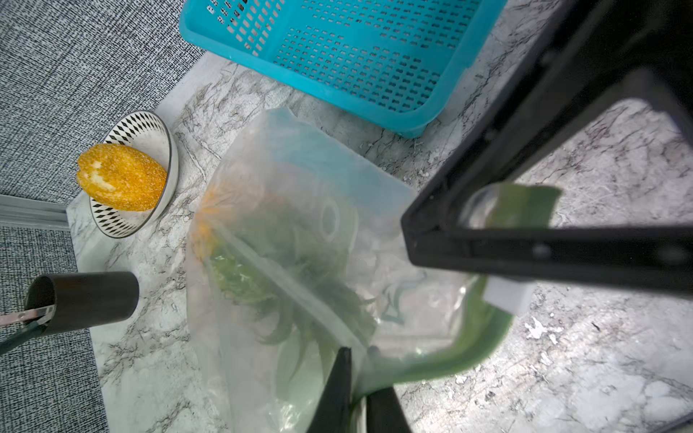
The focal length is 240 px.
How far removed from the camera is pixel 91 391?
15.32 inches

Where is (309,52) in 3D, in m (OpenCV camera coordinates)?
(-0.064, -0.224, 0.343)

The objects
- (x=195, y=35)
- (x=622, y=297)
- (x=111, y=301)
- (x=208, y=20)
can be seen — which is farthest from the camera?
(x=111, y=301)

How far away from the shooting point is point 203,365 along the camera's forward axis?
32.8 cm

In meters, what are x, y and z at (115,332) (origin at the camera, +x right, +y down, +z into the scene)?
(-0.388, 0.169, 0.392)

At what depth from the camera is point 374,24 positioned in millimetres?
318

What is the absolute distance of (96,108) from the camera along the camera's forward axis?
0.464m

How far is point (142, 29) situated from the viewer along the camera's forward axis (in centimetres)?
41.5

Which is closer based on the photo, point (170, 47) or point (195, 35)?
point (195, 35)

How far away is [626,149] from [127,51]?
0.715 meters

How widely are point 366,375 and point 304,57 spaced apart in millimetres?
383

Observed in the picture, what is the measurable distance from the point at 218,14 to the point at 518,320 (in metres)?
0.473

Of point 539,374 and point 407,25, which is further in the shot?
point 407,25

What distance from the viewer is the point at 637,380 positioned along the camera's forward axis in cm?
19.8

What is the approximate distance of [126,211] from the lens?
420mm

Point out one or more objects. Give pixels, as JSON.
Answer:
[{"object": "zip-top bag", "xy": [308, 210]}, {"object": "pineapple", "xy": [258, 277]}]

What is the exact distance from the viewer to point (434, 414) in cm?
24.3

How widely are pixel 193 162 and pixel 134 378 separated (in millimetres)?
323
